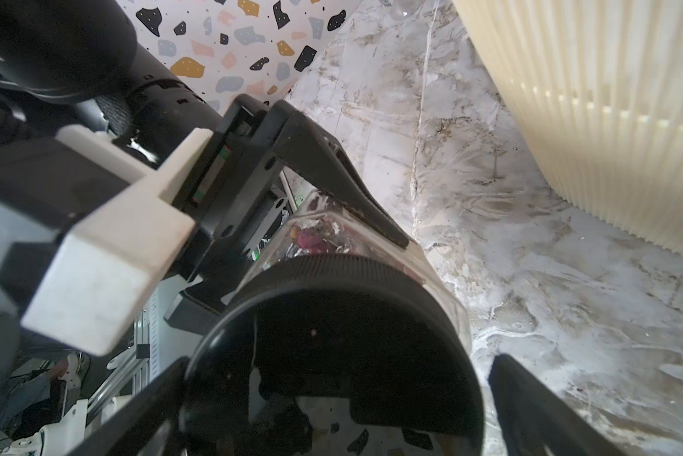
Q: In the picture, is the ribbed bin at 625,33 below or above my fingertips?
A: Above
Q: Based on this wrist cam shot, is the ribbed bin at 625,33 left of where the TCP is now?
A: No
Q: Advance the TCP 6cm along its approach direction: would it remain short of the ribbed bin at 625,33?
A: No
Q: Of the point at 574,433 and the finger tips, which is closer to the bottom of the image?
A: The point at 574,433
